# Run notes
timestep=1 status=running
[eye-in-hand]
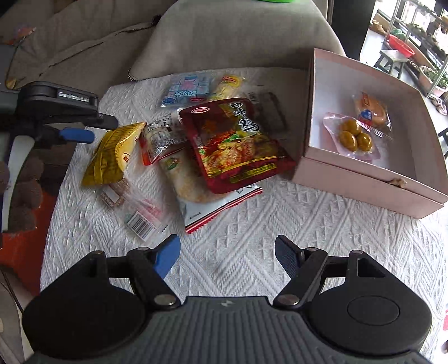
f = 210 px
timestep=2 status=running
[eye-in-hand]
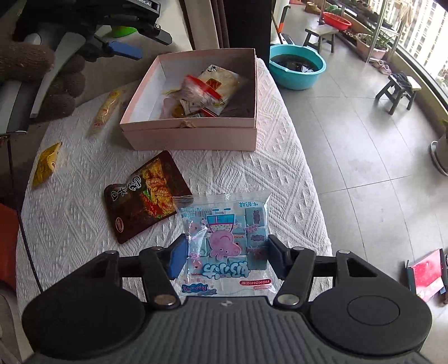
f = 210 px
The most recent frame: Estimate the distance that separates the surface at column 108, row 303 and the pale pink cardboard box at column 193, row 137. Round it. Around 0.26 m.
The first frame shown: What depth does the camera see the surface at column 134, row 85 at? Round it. Estimated at 0.33 m.
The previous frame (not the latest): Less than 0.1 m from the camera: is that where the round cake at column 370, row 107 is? No
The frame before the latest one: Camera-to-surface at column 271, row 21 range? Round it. 0.22 m from the camera.
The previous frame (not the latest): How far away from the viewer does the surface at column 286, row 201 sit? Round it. The surface at column 286, row 201 sits about 0.22 m away.
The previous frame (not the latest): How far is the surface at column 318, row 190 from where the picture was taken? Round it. I'd estimate 0.22 m.
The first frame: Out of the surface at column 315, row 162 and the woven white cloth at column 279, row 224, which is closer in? Looks like the surface at column 315, row 162.
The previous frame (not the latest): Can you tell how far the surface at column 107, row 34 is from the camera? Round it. It's roughly 0.67 m from the lens.
